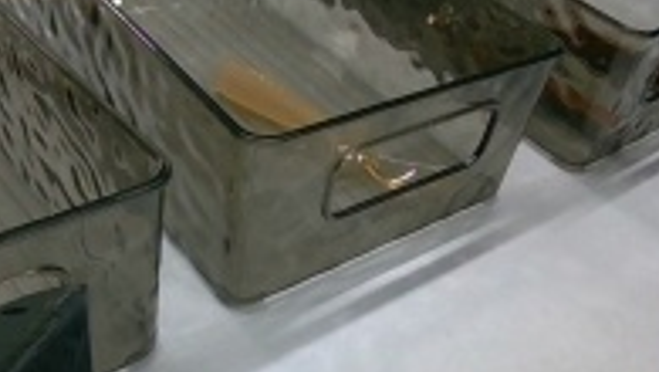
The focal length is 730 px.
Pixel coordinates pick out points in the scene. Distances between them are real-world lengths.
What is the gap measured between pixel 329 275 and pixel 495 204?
0.098m

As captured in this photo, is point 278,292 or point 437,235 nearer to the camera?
point 278,292

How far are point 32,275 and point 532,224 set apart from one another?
0.224 meters

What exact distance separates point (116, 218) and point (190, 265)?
8.9 cm

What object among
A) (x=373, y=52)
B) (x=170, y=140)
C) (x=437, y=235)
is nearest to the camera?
(x=170, y=140)

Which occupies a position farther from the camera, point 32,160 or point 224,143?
point 32,160

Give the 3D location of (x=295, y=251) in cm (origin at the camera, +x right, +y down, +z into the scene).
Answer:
(-1.2, 2.4, 26.1)

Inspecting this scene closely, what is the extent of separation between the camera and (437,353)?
26.2 centimetres

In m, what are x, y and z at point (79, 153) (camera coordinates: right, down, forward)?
(-0.081, -0.010, 0.239)

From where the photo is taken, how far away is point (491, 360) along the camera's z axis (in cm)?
26.3

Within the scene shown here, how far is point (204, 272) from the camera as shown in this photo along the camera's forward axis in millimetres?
267

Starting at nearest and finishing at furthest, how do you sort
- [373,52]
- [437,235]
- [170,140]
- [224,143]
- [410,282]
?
1. [224,143]
2. [170,140]
3. [410,282]
4. [437,235]
5. [373,52]

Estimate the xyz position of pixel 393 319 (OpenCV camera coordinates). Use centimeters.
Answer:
(2.4, 5.0, 27.1)

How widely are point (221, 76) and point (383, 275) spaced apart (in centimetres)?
14.1

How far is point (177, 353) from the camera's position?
9.53 inches

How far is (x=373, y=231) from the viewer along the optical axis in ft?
0.942

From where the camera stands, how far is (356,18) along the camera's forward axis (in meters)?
0.389

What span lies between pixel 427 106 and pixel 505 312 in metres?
0.089

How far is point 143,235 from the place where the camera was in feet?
0.658

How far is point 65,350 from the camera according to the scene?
87 mm

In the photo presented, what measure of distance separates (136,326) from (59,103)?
3.00 inches

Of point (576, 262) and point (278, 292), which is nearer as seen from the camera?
point (278, 292)

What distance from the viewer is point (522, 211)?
33.8 centimetres
